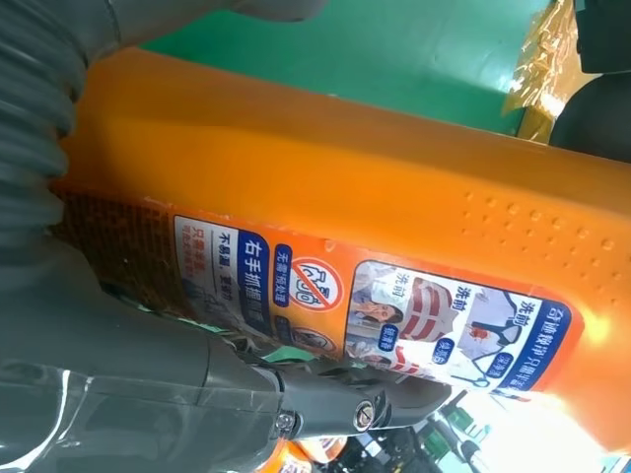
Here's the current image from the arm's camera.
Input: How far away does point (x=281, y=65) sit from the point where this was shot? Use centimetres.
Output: 24.6
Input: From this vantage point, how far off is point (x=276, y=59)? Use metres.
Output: 0.243
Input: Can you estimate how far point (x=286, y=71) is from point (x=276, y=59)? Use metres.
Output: 0.010
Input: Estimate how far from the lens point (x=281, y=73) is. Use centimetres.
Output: 24.9
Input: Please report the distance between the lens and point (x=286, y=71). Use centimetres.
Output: 25.0
